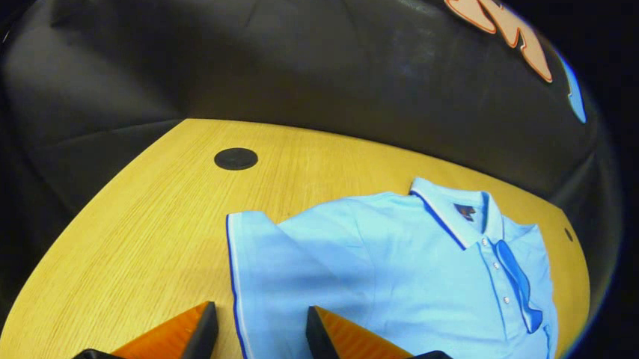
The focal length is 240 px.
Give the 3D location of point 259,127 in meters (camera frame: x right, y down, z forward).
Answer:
(-0.086, -0.091, 0.347)

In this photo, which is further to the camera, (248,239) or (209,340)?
(248,239)

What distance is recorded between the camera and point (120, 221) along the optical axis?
0.144 m

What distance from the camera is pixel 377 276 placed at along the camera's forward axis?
0.549ft

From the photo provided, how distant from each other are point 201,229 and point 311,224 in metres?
0.091

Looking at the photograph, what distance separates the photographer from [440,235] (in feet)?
0.742

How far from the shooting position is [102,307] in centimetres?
8.0

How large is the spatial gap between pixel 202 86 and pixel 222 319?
355mm

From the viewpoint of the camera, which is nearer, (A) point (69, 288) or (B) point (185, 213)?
(A) point (69, 288)

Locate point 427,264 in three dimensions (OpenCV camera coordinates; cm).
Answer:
(10.1, 7.9, 18.8)

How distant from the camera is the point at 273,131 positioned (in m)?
0.344

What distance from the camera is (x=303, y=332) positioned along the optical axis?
0.115m

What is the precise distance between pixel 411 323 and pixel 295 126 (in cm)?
33.2

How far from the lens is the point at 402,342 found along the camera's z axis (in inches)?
4.60

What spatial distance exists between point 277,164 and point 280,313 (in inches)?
7.26

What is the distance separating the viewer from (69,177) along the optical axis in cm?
28.9

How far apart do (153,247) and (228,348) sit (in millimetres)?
98

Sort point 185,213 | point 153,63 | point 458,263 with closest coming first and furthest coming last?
point 185,213, point 458,263, point 153,63

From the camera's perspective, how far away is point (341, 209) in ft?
0.735

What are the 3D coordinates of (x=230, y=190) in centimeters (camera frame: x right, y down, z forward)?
(-8.2, 1.0, 21.0)

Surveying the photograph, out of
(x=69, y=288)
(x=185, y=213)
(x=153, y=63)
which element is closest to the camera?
(x=69, y=288)

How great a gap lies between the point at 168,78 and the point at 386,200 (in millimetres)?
370

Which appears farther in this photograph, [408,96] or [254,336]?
[408,96]
